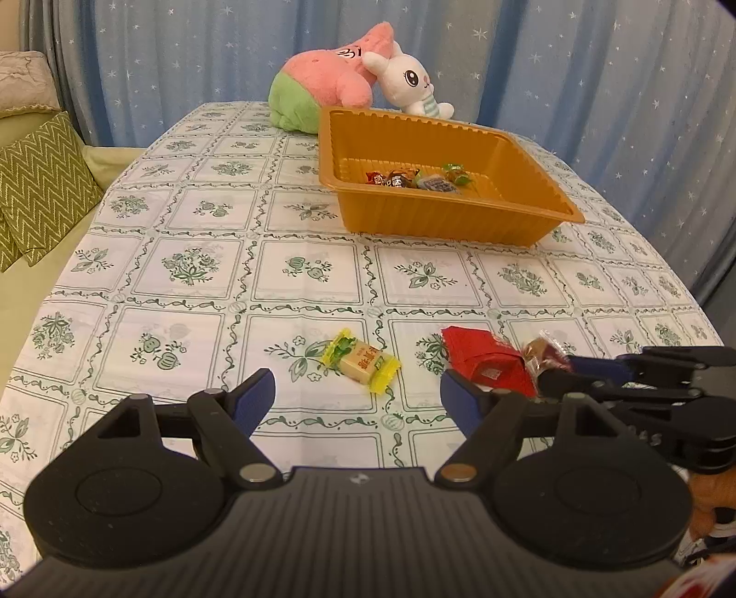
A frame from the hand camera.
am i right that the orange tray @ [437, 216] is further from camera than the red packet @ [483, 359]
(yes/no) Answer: Yes.
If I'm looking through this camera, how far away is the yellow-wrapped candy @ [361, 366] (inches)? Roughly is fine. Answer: 8 in.
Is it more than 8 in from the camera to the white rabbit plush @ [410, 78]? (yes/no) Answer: Yes.
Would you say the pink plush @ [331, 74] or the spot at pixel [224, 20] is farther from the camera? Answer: The spot at pixel [224, 20].
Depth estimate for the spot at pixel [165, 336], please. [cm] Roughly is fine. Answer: 21 cm.
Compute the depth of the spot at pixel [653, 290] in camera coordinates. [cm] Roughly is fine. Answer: 34 cm.
